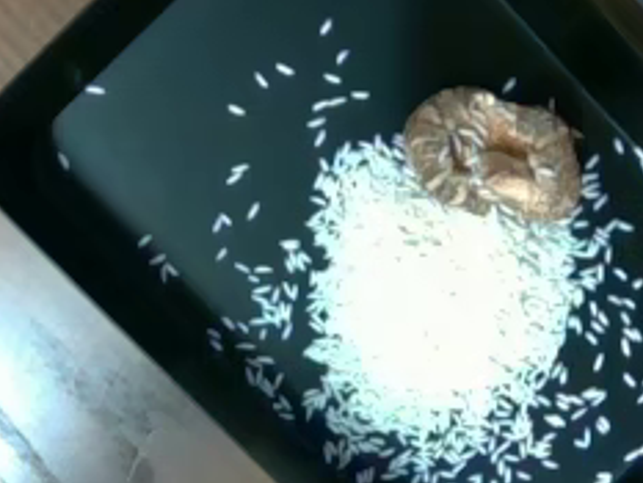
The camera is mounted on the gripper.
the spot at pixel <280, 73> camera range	32.6 centimetres.
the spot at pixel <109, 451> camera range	33.8 centimetres.
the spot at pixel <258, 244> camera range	33.1 centimetres.
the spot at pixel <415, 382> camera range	33.9 centimetres.
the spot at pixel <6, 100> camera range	28.8 centimetres.
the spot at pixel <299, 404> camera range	33.8 centimetres.
